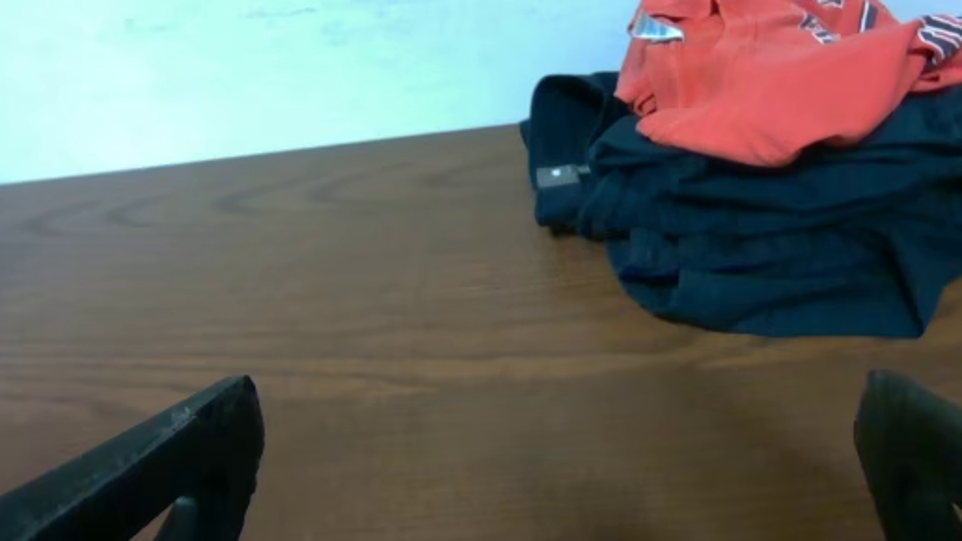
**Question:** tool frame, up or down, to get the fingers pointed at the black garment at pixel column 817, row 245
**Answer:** In the tool frame, pointing straight at the black garment at pixel column 817, row 245 requires the gripper to move down.

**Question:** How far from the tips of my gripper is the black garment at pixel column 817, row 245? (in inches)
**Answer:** The fingertips are 11.8 in from the black garment at pixel column 817, row 245.

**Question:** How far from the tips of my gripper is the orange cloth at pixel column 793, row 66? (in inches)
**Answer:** The fingertips are 11.5 in from the orange cloth at pixel column 793, row 66.

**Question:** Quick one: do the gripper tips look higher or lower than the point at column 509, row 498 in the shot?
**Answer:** In the shot, the gripper tips appear higher than the point at column 509, row 498.

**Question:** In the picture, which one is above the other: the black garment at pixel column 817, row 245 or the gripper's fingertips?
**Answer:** In the picture, the black garment at pixel column 817, row 245 is above the gripper's fingertips.

